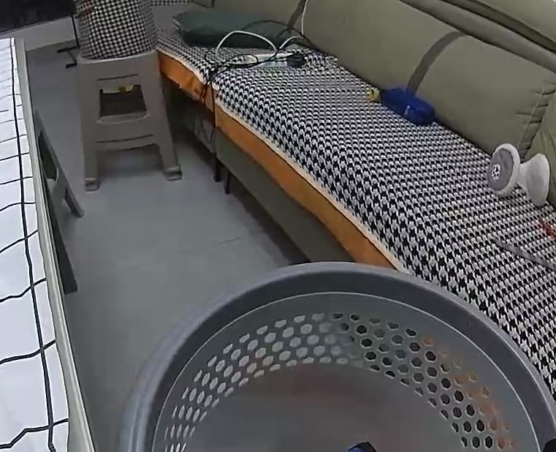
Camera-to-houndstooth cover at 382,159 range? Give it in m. about 1.01 m
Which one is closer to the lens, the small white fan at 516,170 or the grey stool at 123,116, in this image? the small white fan
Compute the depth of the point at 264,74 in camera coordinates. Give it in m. about 1.38 m
